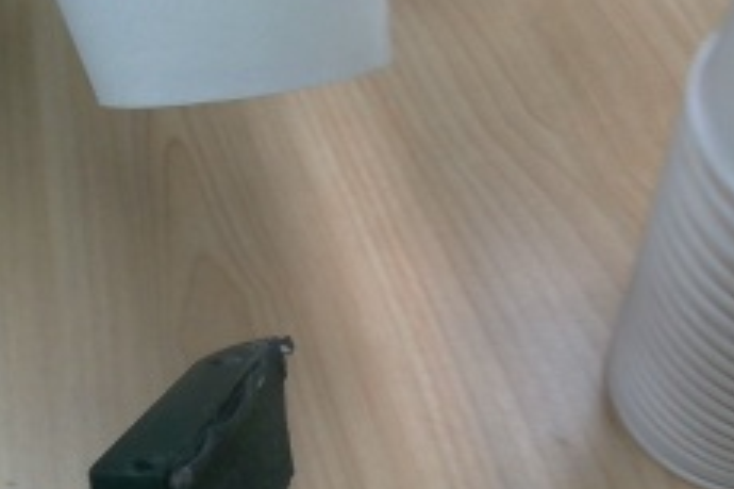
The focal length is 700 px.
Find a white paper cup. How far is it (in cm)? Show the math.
Position in the image: (199, 33)
Endpoints: (71, 35), (387, 35)
Apparent size = 387 - 71 = 316 px
Actual size ≈ 5.0 cm
Distance = focal length · actual size / apparent size = 700 · 5.0 / 316 = 11.1 cm
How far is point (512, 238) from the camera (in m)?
0.227
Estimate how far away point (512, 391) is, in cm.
19.8
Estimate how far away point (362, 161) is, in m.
0.247
